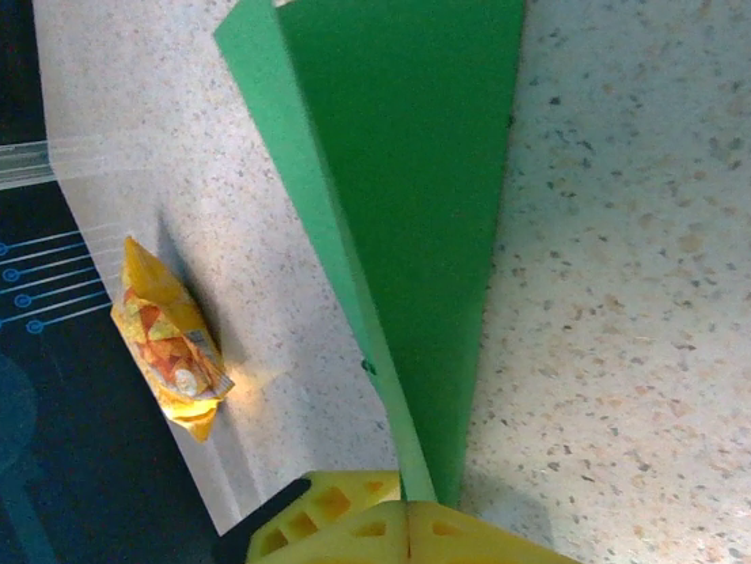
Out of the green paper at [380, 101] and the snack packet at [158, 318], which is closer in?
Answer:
the green paper
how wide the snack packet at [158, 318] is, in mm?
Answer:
55 millimeters
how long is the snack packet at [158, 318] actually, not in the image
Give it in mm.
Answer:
142 millimeters
